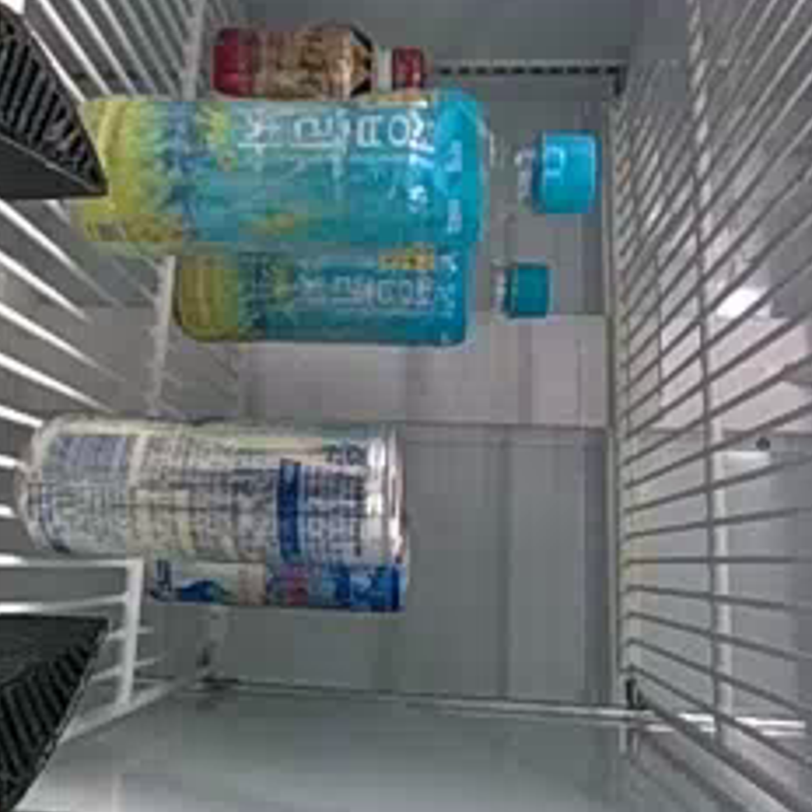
In reality, the can @ x=155, y=488 is 0.048 metres wide.
The range from the camera to the can @ x=155, y=488 is 0.260 metres.
The estimated length of the can @ x=155, y=488 is 0.134 metres.
